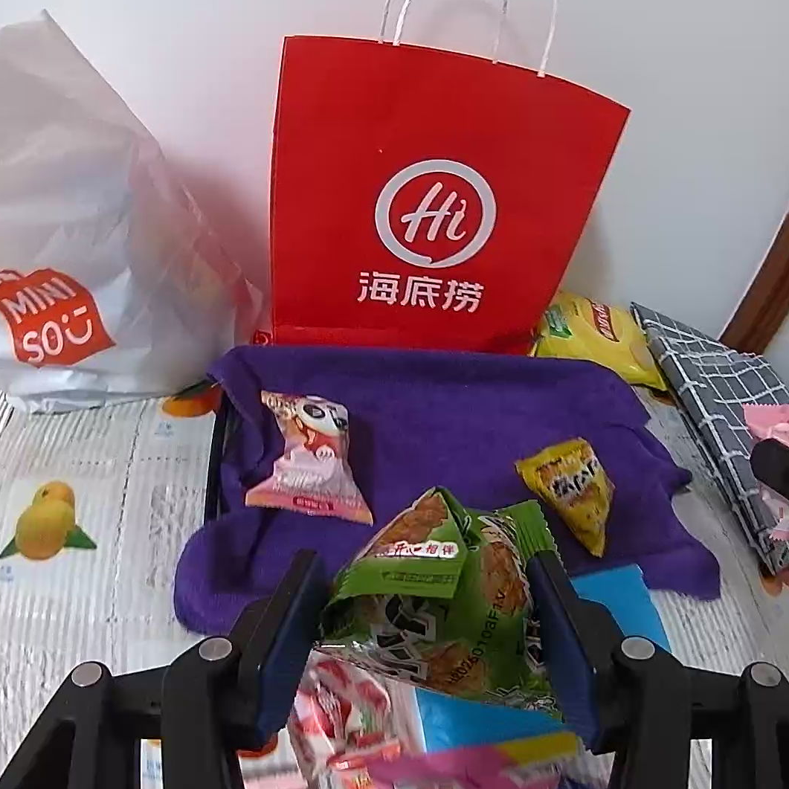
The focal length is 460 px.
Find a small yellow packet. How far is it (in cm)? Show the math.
Position in the image: (571, 493)
Edge pixels: (555, 513), (603, 468)
Span in pixels = √((603 - 555)² + (513 - 468)²) = 66 px
Physical span ≈ 4.7 cm
Distance = focal length × physical span / span in pixels = 460 × 4.7 / 66 = 32.8 cm
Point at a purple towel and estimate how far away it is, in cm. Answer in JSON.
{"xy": [471, 419], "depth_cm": 38.0}
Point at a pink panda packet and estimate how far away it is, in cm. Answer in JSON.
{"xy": [311, 459], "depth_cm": 27.2}
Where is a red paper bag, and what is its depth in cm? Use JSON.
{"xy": [441, 188], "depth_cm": 27.2}
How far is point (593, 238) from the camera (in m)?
0.458
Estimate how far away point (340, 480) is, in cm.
27.6
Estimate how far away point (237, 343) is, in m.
0.353
